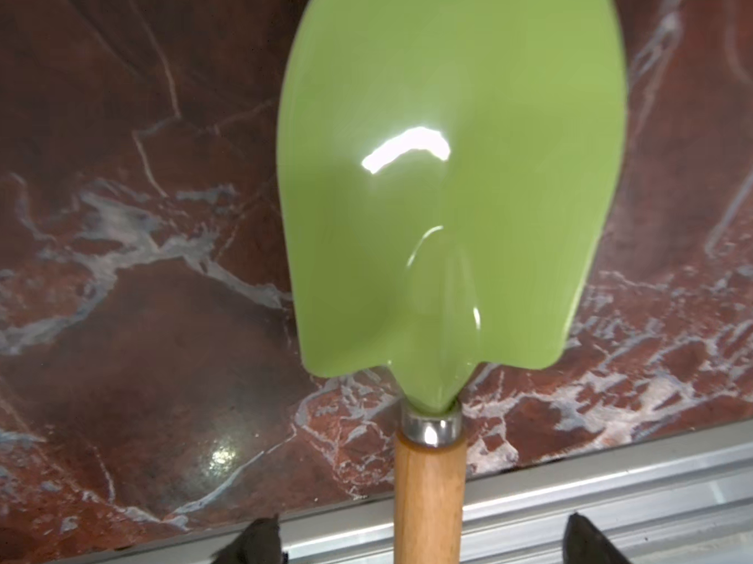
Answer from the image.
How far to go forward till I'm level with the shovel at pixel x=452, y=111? ~2 centimeters
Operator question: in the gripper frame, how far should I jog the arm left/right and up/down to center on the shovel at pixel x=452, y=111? right by 1 centimeter / up by 9 centimeters
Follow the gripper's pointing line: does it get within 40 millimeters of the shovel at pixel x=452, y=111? no
